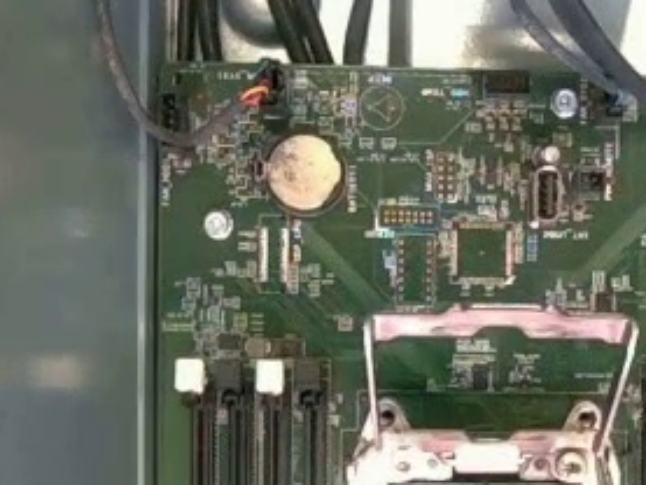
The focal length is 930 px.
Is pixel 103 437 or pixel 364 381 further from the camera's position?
pixel 364 381

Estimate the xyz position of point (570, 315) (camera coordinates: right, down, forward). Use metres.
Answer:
(0.068, 0.020, 0.249)

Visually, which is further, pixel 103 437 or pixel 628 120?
pixel 628 120

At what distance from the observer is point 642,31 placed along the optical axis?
0.27m

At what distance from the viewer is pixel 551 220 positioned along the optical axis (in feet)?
0.82

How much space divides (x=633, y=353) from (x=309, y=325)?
90 millimetres

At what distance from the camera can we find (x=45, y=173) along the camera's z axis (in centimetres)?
19.9

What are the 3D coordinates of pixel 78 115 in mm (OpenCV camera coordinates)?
(-52, -27, 216)

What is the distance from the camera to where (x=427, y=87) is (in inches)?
10.20

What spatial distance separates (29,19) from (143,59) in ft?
0.22

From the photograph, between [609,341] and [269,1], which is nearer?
[609,341]

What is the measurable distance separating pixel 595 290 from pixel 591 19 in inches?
3.13

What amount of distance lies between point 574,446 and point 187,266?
117 mm

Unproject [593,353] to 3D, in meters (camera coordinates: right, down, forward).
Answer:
(0.075, 0.031, 0.249)

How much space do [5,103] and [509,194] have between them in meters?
0.13

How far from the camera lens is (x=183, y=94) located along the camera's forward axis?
0.873 feet

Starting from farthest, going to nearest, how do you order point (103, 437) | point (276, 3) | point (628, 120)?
point (276, 3)
point (628, 120)
point (103, 437)

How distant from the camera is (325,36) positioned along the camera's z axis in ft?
0.91

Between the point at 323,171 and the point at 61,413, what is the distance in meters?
0.09

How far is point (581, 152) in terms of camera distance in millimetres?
253

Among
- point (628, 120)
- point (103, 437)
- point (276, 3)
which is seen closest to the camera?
point (103, 437)

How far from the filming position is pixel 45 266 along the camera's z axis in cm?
19.9

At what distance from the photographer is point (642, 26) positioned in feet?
0.87
